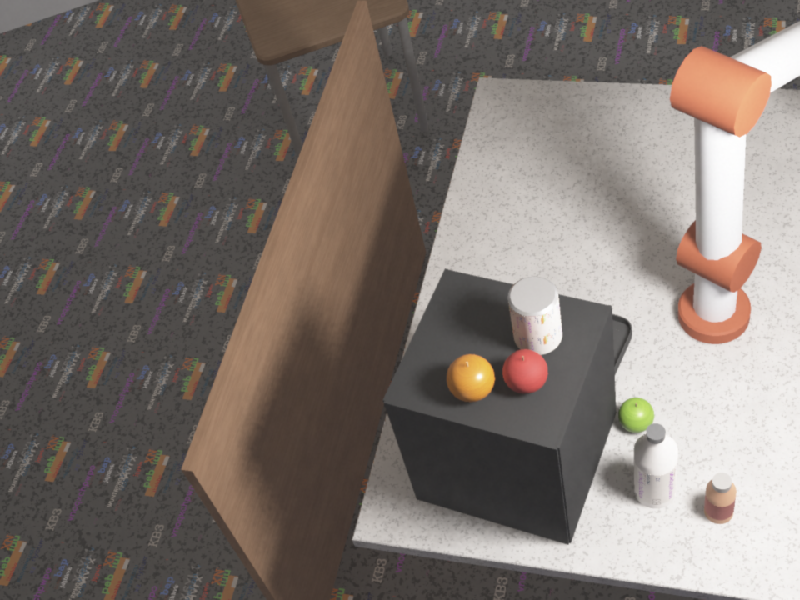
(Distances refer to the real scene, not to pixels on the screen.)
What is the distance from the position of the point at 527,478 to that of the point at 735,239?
535 millimetres

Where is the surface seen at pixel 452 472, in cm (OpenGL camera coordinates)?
(8.4, -28.0, -189.8)

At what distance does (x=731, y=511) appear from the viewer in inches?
74.71

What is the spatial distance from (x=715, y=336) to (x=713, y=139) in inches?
19.63

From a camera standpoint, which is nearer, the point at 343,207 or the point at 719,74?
the point at 719,74

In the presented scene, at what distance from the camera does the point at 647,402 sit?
2030mm

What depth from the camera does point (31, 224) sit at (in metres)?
3.58

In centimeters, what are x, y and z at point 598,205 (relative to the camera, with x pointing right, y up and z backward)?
(40.3, 19.2, -237.2)

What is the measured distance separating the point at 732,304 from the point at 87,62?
266.4cm

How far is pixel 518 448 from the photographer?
1.74 meters

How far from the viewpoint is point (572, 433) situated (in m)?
1.76

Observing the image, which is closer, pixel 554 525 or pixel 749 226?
pixel 554 525

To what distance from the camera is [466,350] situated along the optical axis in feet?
5.98

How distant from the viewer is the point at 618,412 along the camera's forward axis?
6.691 ft

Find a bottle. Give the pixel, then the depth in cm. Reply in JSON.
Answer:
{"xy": [720, 498], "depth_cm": 186.2}

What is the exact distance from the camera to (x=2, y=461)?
307.3 cm

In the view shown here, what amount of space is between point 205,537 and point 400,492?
94.2 cm

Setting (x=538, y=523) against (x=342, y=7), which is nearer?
(x=538, y=523)
